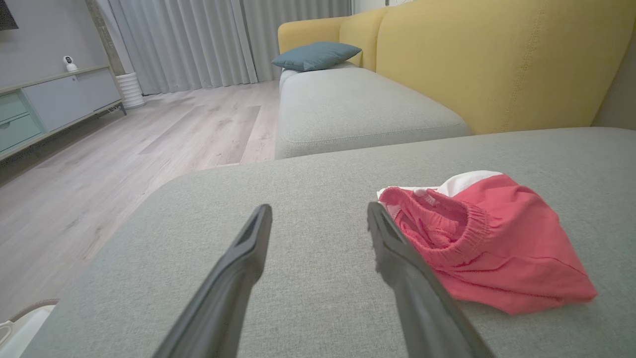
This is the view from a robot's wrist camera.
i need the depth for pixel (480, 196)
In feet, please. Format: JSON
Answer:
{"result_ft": 0.8}
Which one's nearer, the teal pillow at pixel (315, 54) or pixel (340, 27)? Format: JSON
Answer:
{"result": "teal pillow at pixel (315, 54)"}
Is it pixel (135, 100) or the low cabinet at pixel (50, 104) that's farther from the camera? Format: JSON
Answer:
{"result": "pixel (135, 100)"}
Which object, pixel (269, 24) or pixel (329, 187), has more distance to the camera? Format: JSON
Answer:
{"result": "pixel (269, 24)"}
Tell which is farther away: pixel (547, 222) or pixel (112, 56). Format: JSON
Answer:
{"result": "pixel (112, 56)"}
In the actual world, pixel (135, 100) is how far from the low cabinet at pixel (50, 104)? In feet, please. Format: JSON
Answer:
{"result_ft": 3.8}
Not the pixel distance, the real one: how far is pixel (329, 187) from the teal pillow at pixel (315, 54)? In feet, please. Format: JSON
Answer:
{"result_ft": 5.0}
